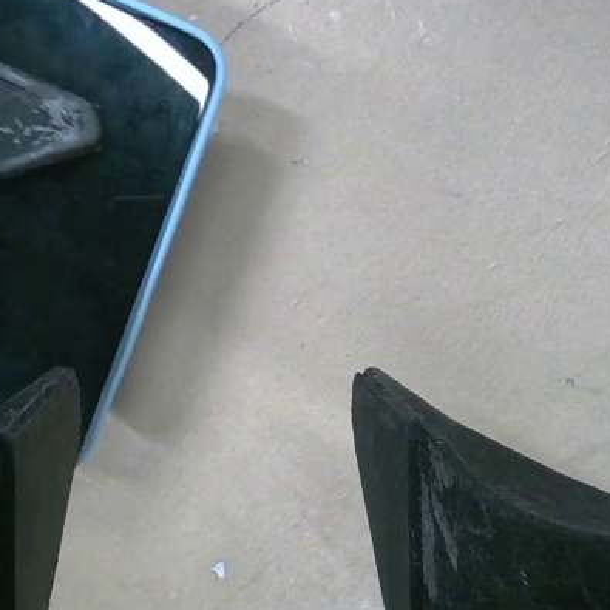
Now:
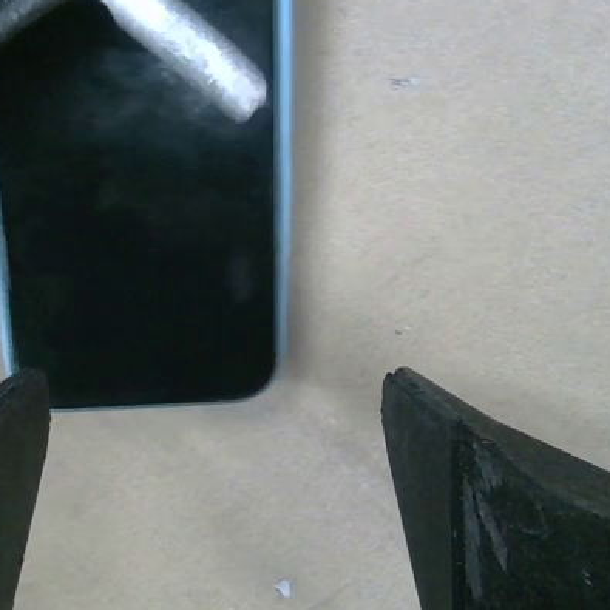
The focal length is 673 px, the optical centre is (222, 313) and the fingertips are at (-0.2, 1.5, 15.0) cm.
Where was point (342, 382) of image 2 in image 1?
[262, 387]
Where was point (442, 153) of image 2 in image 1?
[328, 211]
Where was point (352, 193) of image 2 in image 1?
[265, 242]
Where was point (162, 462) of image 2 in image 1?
[119, 465]
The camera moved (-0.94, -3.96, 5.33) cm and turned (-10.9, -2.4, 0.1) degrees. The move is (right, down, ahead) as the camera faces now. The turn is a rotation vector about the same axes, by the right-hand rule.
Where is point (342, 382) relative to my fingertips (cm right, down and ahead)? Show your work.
Match in image 1: (262, 387)
Lens distortion: small
Without the rotation = (262, 387) rotated by (10.9, 2.4, -0.1) degrees = (290, 258)
Parallax in y = 258 - 382 = -124 px
Pixels from centre = 258 - 313 = -55 px
Depth = (focal length · move down - pixels from centre · move ahead) / parallax = (673 · (-3.96) - (-55) · 5.33) / (-124) = (-2665.08 - (-293.15)) / (-124) = -2371.93 / (-124) = 19.1 cm
Right of the camera = (x - centre x) · depth / focal length = (342 - 222) · 19.1 / 673 = 3.4 cm
Down from the camera = (y - centre y) · depth / focal length = (382 - 313) · 19.1 / 673 = 2.0 cm
Offset = (right, down, depth) - fingertips = (3.4, 2.0, 19.1) - (-0.2, 1.5, 15.0) = (3.6, 0.5, 4.1) cm
Would the fingertips close on that exact spot? no
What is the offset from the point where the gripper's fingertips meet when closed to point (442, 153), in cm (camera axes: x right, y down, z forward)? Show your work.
Match in image 1: (328, 211)
Lens distortion: small
Without the rotation = (328, 211) rotated by (10.9, 2.4, -0.1) degrees = (363, 73)
Parallax in y = 73 - 153 = -80 px
Pixels from centre = 73 - 313 = -240 px
Depth = (focal length · move down - pixels from centre · move ahead) / parallax = (673 · (-3.96) - (-240) · 5.33) / (-80) = (-2665.08 - (-1279.2)) / (-80) = -1385.88 / (-80) = 17.3 cm
Right of the camera = (x - centre x) · depth / focal length = (442 - 222) · 17.3 / 673 = 5.7 cm
Down from the camera = (y - centre y) · depth / focal length = (153 - 313) · 17.3 / 673 = -4.1 cm
Offset = (right, down, depth) - fingertips = (5.7, -4.1, 17.3) - (-0.2, 1.5, 15.0) = (5.9, -5.6, 2.3) cm
Would the fingertips close on that exact spot? no
